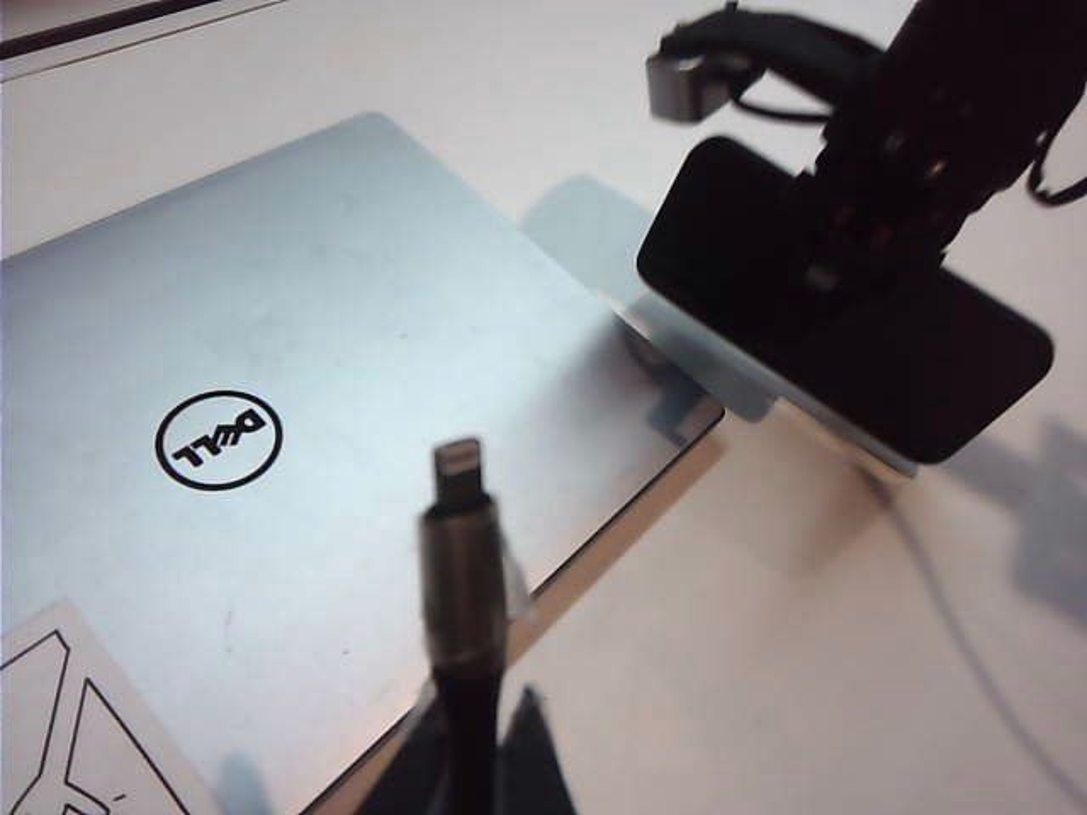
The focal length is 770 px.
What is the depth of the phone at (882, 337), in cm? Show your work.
Actual size ≈ 15.8 cm
Opposite edges: (664, 204), (1005, 412)
Apparent size = sqrt((1005 - 664)^2 + (412 - 204)^2) = 399 px
Distance from the camera = focal length * actual size / apparent size = 770 * 15.8 / 399 = 30.5 cm
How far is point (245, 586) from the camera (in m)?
0.24
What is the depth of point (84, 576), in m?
0.23
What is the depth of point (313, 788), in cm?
21.7
